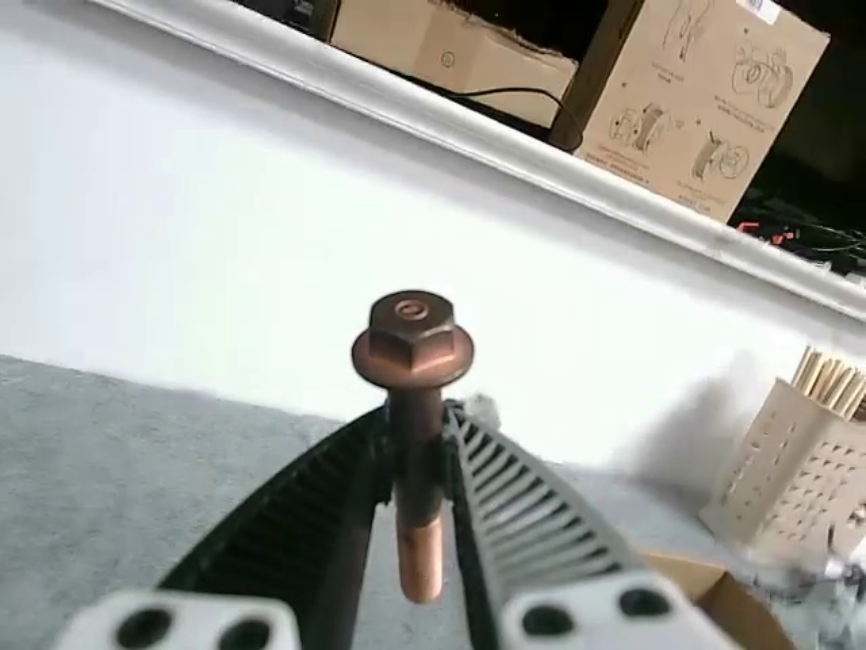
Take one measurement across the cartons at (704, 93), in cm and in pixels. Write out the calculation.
Actual size ≈ 16.7 cm
Opposite edges: (593, 40), (779, 130)
Size in the image = √((779 − 593)² + (130 − 40)²) = 207 px
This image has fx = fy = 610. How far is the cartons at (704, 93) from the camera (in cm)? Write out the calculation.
Distance = focal length × actual size / size in the image = 610 × 16.7 / 207 = 49.2 cm
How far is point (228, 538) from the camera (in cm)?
9.1
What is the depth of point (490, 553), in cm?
8.7
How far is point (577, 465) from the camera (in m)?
0.596
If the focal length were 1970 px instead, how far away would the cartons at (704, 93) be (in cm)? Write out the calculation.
Distance = focal length × actual size / size in the image = 1970 × 16.7 / 207 = 158.9 cm
